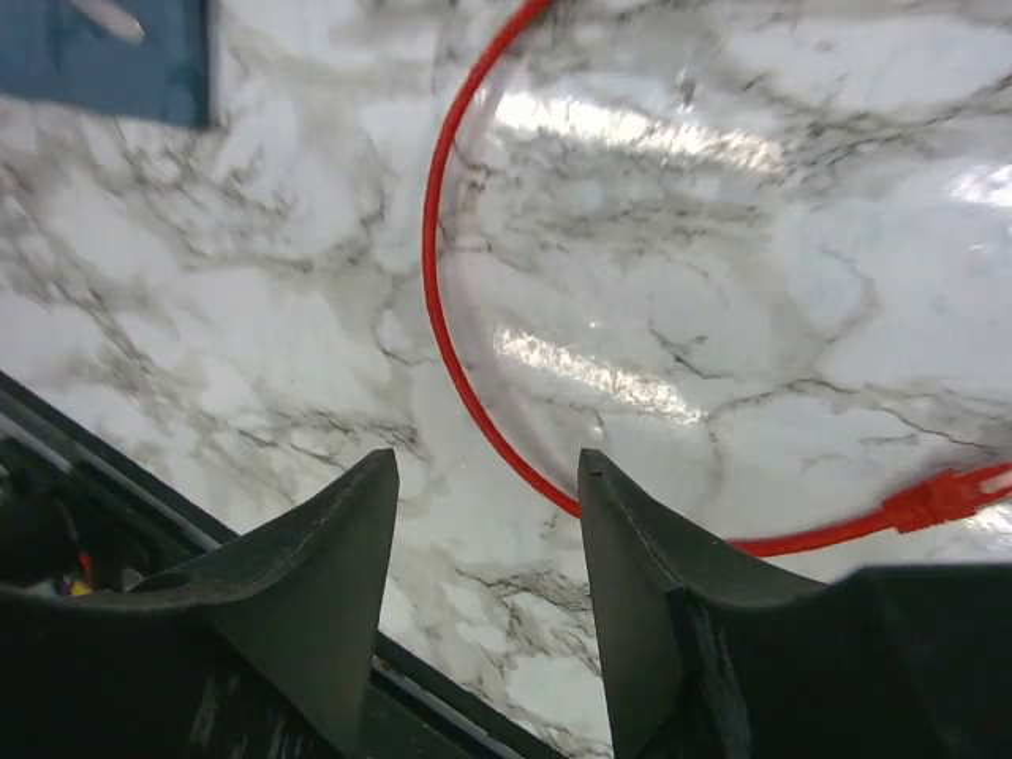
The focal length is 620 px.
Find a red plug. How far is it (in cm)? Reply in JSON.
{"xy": [951, 497], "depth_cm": 17.6}
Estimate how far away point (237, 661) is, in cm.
6.3
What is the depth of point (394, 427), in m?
0.287
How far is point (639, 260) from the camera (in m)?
0.216
